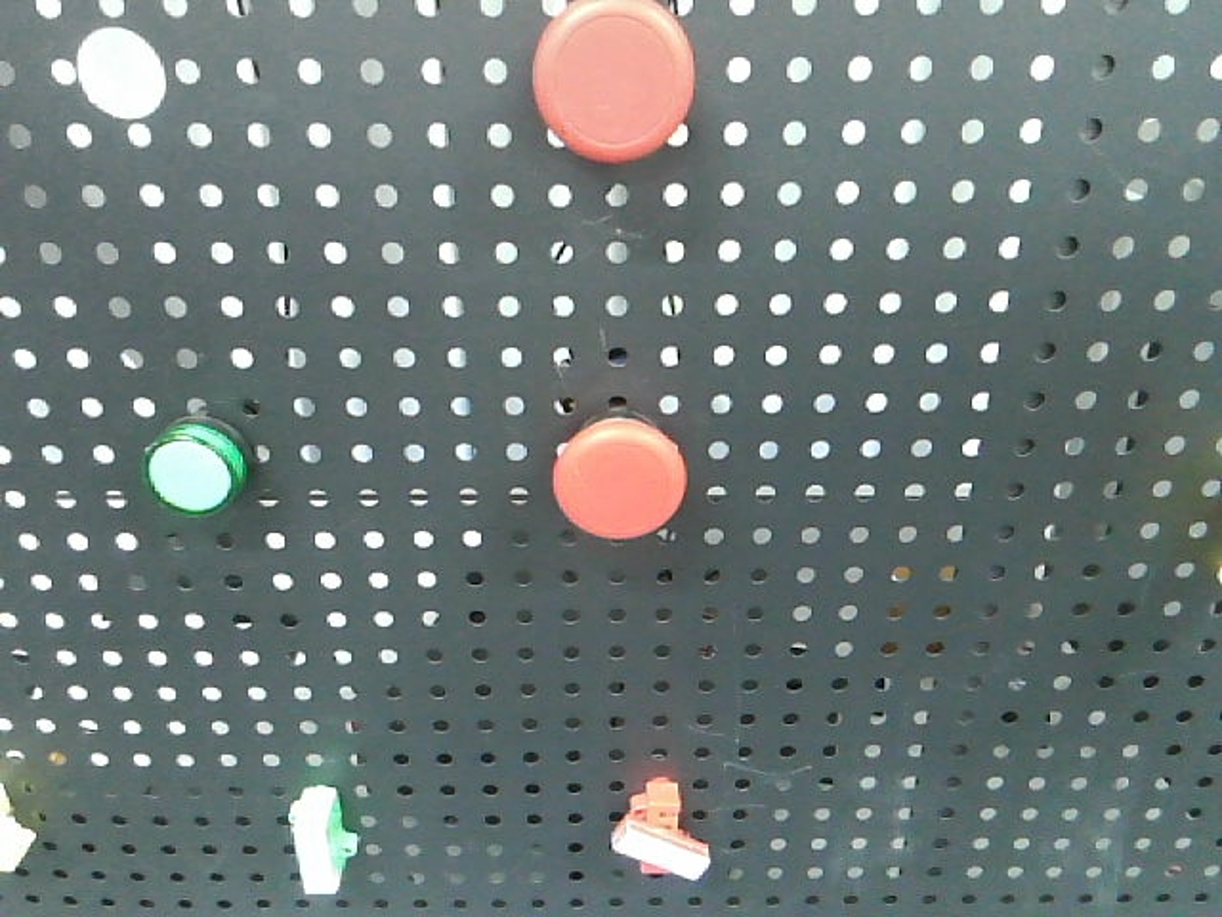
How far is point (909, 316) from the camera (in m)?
0.275
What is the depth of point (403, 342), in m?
0.275
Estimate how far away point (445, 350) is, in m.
0.277
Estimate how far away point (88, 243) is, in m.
0.262
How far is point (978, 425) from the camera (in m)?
0.293
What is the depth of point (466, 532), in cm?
30.5
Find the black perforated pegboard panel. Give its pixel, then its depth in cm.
(417, 493), 29.8 cm
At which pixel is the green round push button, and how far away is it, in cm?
(193, 467), 28.0 cm
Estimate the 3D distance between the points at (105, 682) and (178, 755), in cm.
3.9
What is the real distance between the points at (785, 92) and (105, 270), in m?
0.195
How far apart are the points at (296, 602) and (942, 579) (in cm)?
21.8
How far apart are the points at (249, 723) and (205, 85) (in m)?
0.217
